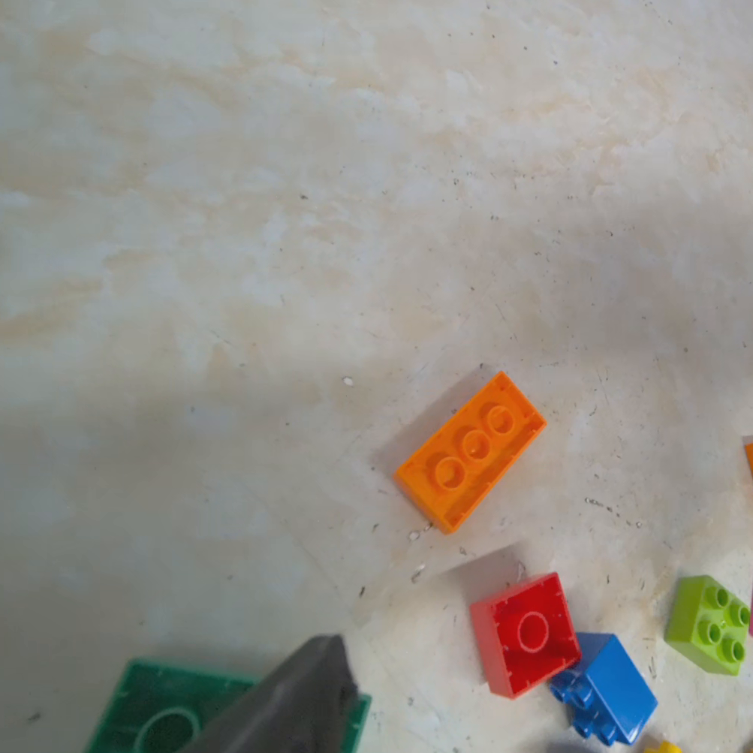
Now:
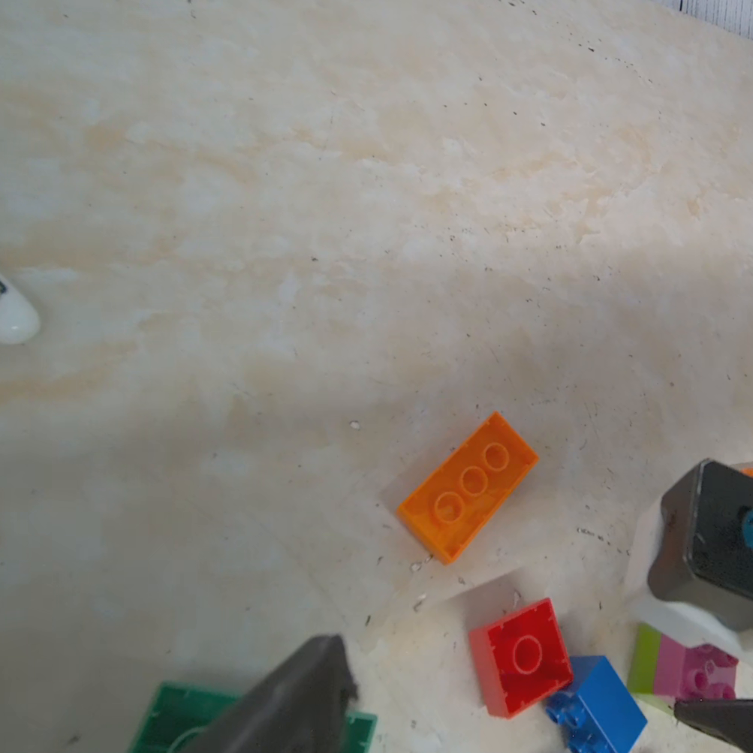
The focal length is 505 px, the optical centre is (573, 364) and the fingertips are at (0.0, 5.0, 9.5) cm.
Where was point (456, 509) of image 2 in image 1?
[457, 475]
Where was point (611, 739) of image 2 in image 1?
[619, 719]
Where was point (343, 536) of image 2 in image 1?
[335, 501]
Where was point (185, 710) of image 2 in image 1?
[158, 689]
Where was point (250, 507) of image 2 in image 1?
[233, 467]
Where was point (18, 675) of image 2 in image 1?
out of view
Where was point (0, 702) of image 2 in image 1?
out of view
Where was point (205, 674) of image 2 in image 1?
[181, 649]
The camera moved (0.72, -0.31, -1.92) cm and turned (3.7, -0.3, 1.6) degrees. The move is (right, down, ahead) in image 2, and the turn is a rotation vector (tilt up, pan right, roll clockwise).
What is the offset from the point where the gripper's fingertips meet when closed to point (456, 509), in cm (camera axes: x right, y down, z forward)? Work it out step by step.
Match in image 1: (457, 475)
Lens distortion: small
Corrected for the turn = (457, 475) rotated by (-3.7, 0.3, -1.6) degrees = (462, 513)
Parallax in x = 462 - 456 = 6 px, too small to triangulate
Estimated depth ~ 21.9 cm
Right of the camera ~ -5.1 cm
Down from the camera ~ 5.9 cm
Offset = (right, down, depth) - fingertips = (-5.1, 5.9, 21.9) - (0.0, 5.0, 9.5) = (-5.1, 0.9, 12.4) cm
Would the fingertips close on that exact spot? no
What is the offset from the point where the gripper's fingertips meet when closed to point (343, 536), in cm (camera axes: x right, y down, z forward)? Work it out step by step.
Match in image 1: (335, 501)
Lens distortion: small
Corrected for the turn = (335, 501) rotated by (-3.7, 0.3, -1.6) degrees = (338, 543)
Parallax in y = 543 - 536 = 7 px, too small to triangulate
Estimated depth ~ 20.3 cm
Right of the camera ~ -9.3 cm
Down from the camera ~ 6.5 cm
Offset = (right, down, depth) - fingertips = (-9.3, 6.5, 20.3) - (0.0, 5.0, 9.5) = (-9.3, 1.5, 10.8) cm
Would the fingertips close on that exact spot? no
